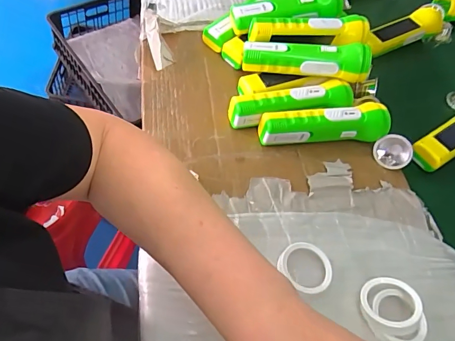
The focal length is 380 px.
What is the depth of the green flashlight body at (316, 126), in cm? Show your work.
Edge pixels: (258, 126), (391, 121)
True span ≈ 17.5 cm
Span in the image = sqrt((391 - 258)^2 + (126 - 121)^2) = 133 px
Depth = focal length * true span / span in the image = 380 * 17.5 / 133 = 50.0 cm
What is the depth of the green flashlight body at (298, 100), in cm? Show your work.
Edge pixels: (227, 114), (353, 93)
True span ≈ 17.2 cm
Span in the image = sqrt((353 - 227)^2 + (114 - 93)^2) = 128 px
Depth = focal length * true span / span in the image = 380 * 17.2 / 128 = 51.1 cm
